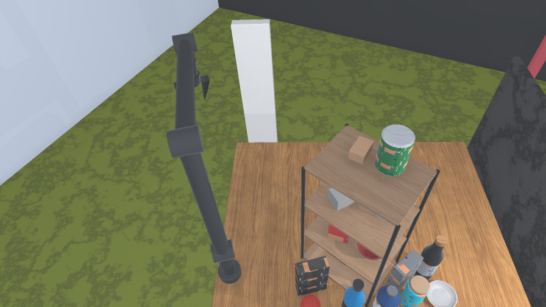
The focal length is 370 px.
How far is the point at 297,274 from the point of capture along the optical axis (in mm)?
1109

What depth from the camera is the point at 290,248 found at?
1325 mm

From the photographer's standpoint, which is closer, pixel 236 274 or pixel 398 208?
pixel 398 208

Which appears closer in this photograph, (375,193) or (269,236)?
(375,193)

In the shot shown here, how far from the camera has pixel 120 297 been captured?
203.0 centimetres

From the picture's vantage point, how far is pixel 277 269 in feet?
4.181

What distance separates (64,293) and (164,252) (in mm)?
574

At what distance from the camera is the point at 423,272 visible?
1180mm

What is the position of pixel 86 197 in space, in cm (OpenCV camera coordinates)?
(-127.3, 30.1, 249.7)

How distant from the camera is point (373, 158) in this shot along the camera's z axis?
0.930m

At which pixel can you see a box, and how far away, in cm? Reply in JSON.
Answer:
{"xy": [311, 275], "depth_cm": 110.7}

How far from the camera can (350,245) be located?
113.2 centimetres

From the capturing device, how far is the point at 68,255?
221.7cm

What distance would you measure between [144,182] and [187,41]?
66.68 inches

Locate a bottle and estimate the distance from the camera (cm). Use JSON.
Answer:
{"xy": [387, 297], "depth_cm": 105.9}

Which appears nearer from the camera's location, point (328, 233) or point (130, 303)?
point (328, 233)

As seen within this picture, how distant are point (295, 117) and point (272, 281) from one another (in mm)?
1814

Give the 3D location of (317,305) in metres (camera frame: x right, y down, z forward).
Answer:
(0.139, 0.471, 1.136)

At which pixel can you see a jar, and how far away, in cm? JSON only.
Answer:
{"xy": [415, 292], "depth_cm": 106.5}

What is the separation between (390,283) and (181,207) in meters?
1.581
